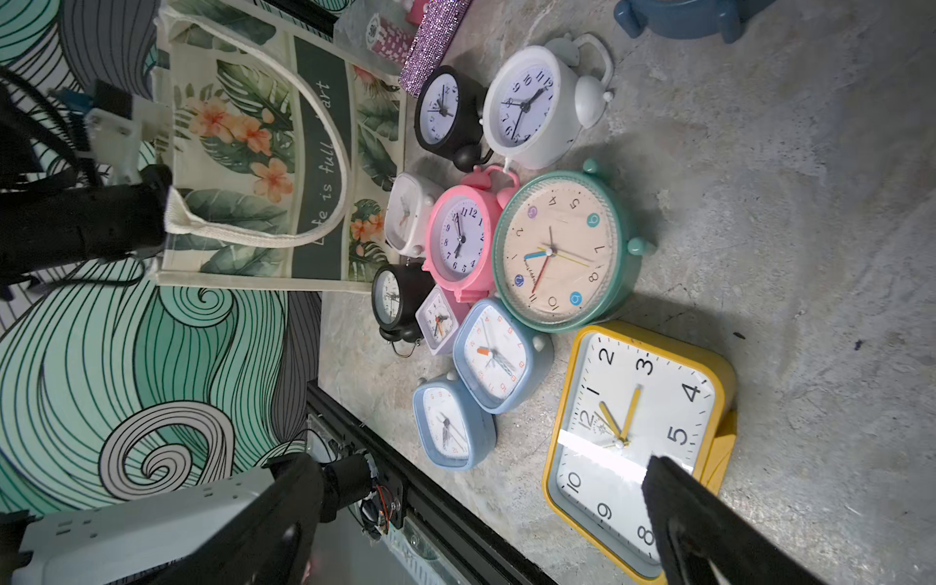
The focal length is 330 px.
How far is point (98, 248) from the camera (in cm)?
28.6
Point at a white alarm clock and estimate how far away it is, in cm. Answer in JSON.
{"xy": [541, 102], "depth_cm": 29.0}
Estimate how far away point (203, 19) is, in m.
0.32
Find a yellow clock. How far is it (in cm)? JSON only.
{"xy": [648, 395], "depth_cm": 23.1}
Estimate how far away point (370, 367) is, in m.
0.56
